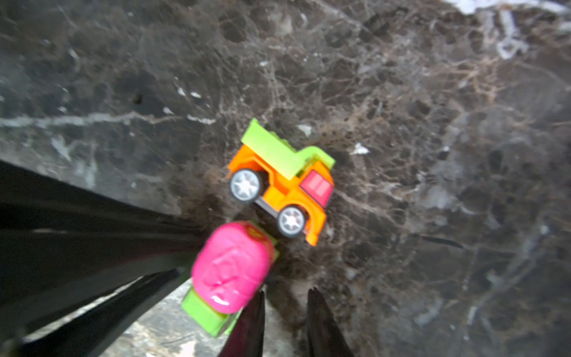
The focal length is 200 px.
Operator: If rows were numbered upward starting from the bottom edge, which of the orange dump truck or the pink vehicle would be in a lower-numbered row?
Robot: the pink vehicle
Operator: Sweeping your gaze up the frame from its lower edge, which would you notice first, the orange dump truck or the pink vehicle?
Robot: the pink vehicle
